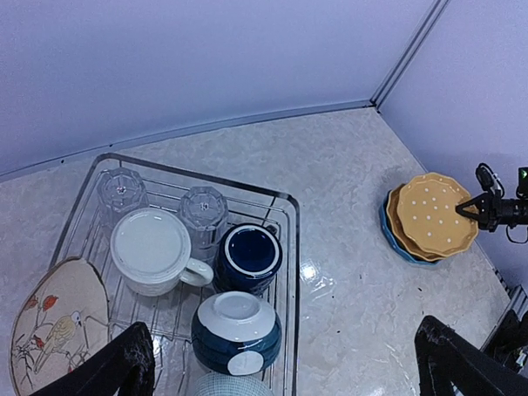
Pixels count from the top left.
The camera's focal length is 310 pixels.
To put the rack at (167, 313) at the image centre by sliding the object itself, should it move right or left?
right
Suppose the picture is shown in a mirror. Does the rack at (167, 313) then appear on the right?
yes
